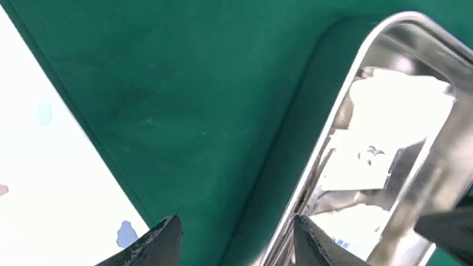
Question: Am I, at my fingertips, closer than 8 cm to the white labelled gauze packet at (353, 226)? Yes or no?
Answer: no

